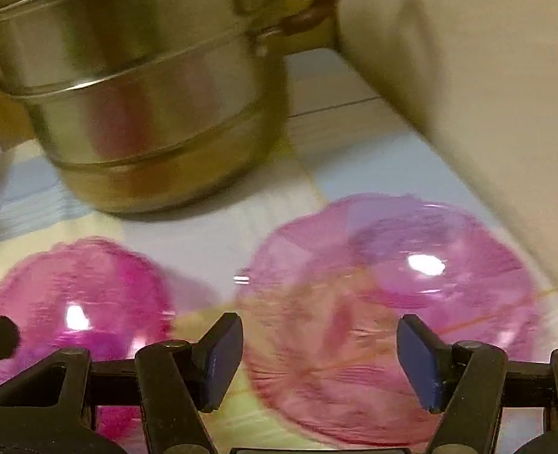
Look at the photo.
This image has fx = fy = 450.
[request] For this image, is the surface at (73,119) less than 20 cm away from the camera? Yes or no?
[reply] no
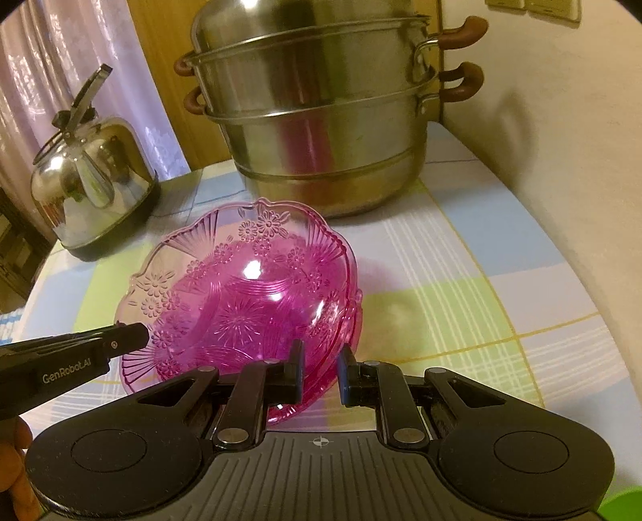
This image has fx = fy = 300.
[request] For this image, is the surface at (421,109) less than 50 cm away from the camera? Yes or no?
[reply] yes
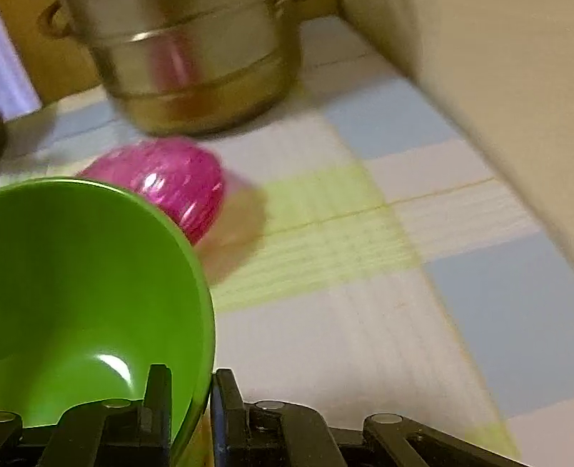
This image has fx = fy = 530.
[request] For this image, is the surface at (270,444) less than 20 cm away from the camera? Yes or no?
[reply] yes
